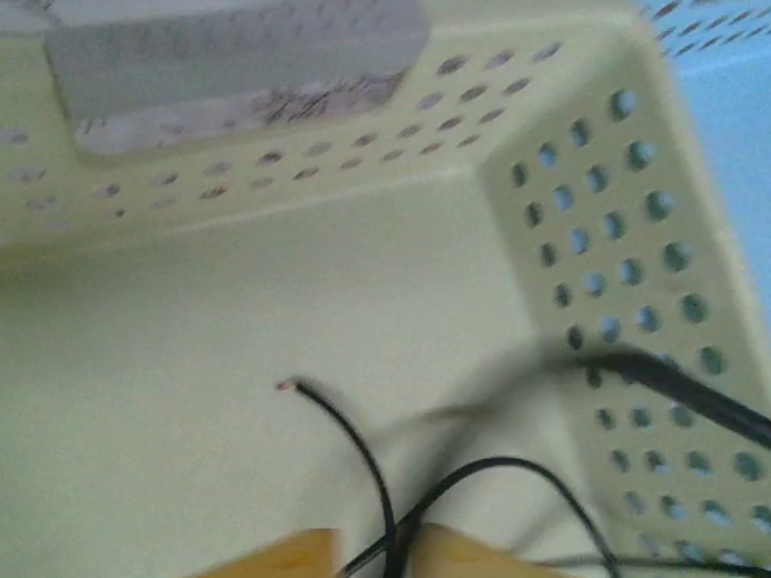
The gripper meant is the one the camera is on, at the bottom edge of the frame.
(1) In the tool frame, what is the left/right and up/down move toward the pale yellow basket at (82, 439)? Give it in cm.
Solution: 8.2 centimetres left, 3.0 centimetres down
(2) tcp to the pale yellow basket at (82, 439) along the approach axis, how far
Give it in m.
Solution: 0.072 metres
